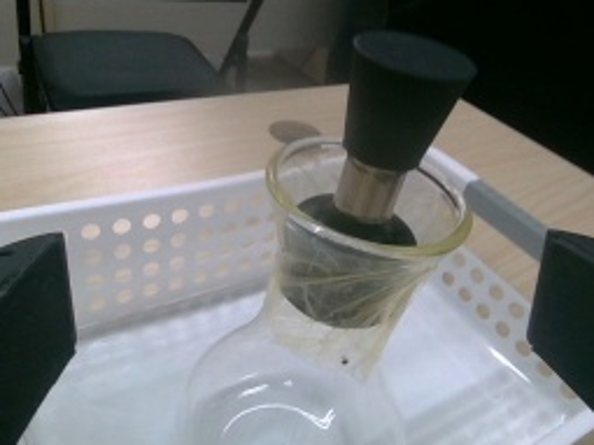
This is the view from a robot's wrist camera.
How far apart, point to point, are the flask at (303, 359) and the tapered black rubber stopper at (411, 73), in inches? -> Looks like 3.4 inches.
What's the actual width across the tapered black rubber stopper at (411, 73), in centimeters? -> My estimate is 2.1 centimeters.
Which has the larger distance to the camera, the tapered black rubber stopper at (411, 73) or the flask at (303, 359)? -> Probably the flask.
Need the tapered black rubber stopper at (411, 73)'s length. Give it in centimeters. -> I'd guess 3.0 centimeters.
